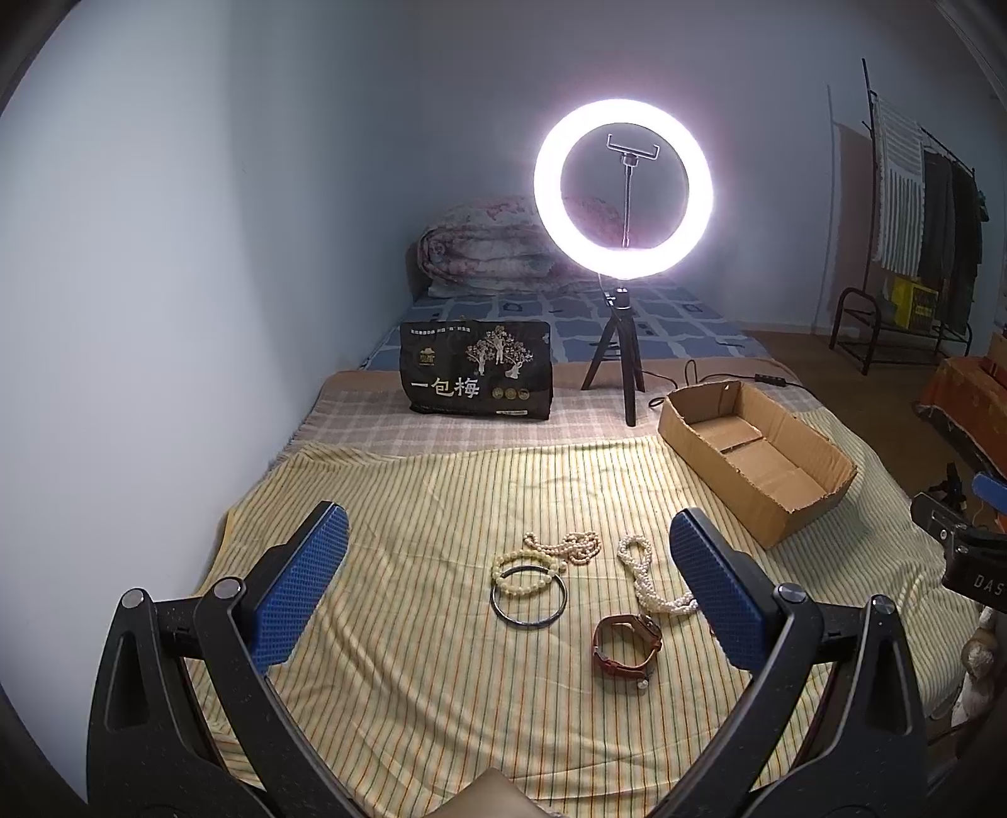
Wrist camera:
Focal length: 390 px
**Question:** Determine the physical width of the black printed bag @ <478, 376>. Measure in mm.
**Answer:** About 144 millimeters

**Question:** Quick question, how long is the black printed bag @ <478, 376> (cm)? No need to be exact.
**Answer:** About 24 centimeters

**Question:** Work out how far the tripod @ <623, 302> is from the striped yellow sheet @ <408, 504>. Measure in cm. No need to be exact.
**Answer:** About 41 centimeters

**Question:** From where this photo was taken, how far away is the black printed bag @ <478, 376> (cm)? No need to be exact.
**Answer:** About 58 centimeters

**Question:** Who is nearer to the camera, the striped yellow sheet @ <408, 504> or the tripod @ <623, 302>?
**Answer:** The striped yellow sheet

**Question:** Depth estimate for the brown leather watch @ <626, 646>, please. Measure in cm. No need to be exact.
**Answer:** About 27 centimeters

